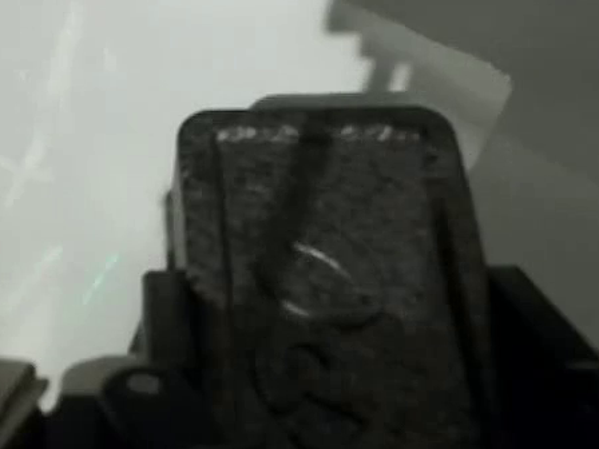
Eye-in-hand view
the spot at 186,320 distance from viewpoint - 14 centimetres
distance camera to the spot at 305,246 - 16 centimetres
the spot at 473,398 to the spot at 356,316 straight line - 2 centimetres
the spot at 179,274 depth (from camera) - 15 centimetres
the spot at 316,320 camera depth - 16 centimetres
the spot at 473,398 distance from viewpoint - 15 centimetres
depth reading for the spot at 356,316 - 16 centimetres
